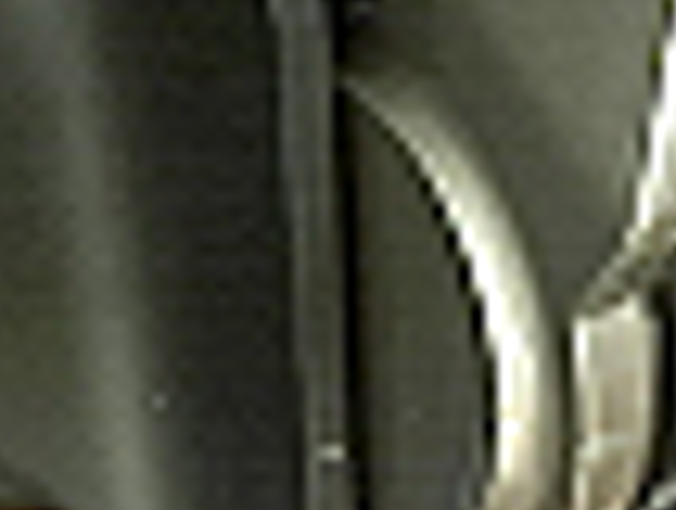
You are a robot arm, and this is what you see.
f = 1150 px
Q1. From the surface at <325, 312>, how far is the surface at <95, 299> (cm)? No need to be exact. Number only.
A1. 5

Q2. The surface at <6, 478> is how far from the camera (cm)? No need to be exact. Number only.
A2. 24

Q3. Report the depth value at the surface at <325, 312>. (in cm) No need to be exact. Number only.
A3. 23

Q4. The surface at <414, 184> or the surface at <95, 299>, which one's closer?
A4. surface at <414, 184>

